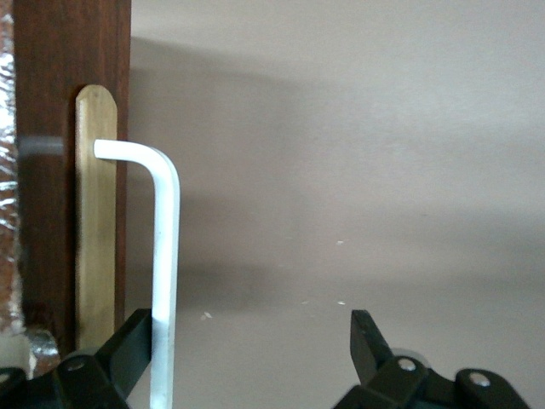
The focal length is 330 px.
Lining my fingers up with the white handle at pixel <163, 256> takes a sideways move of 4 centimeters to the left.
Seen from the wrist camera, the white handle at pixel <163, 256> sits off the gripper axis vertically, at 5 centimeters up.
